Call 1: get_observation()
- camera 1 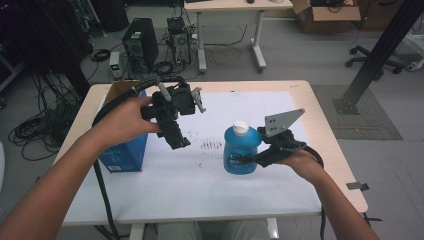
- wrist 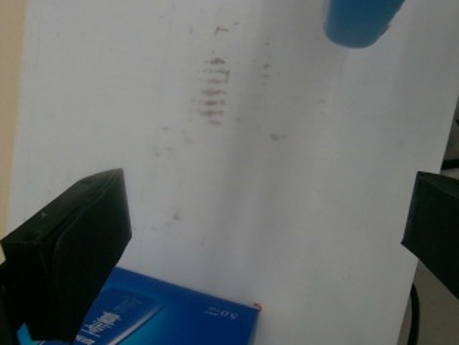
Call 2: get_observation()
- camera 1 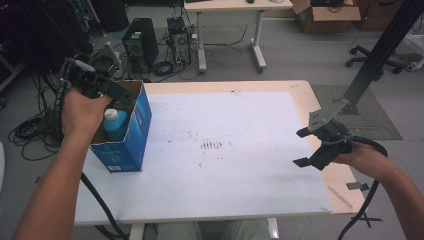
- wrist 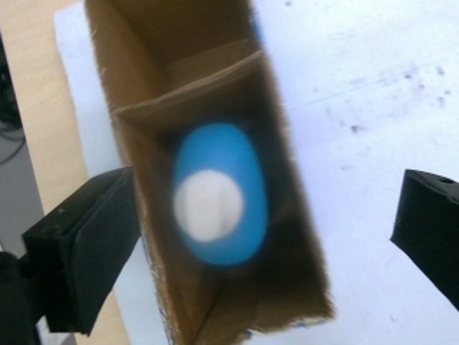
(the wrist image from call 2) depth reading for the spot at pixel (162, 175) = 9 inches
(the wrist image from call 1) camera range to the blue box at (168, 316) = 12 inches
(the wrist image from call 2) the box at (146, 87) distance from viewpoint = 10 inches
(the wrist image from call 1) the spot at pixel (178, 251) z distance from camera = 14 inches
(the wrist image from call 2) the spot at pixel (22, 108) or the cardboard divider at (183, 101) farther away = the spot at pixel (22, 108)
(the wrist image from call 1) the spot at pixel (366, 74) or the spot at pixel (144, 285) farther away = the spot at pixel (144, 285)
